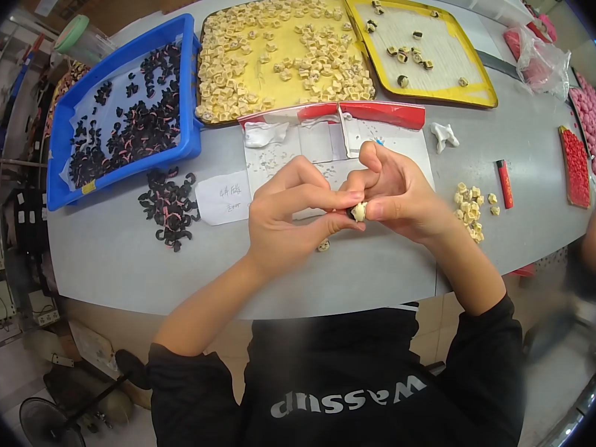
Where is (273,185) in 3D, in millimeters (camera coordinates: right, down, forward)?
(-20, -31, 186)

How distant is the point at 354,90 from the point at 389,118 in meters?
0.057

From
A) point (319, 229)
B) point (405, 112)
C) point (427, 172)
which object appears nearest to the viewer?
point (319, 229)

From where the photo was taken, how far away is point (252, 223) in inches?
7.21

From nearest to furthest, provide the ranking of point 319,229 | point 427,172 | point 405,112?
point 319,229, point 405,112, point 427,172

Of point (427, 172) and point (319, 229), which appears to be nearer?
point (319, 229)

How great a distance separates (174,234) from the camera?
0.903 ft

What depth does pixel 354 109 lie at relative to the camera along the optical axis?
0.240m

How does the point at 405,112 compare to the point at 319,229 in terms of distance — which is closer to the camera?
the point at 319,229

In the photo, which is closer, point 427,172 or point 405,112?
point 405,112

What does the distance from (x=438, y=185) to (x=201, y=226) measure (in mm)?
323

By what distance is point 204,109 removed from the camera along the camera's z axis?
25.0 centimetres

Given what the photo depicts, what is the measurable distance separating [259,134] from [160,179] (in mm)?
152

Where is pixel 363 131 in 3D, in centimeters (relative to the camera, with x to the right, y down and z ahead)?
(8.3, -11.6, 26.4)

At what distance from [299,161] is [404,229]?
13.8 cm

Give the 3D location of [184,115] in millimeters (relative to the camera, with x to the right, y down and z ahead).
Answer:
(-125, -119, 211)

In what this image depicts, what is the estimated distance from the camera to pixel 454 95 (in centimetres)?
24.7

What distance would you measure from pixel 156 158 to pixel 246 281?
16.8 centimetres

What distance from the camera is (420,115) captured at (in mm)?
241

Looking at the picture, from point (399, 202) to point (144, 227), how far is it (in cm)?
31.8

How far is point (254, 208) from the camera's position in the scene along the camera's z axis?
17.5 centimetres

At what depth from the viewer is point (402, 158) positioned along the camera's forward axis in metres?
0.193

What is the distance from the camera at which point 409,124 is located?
25.4 cm
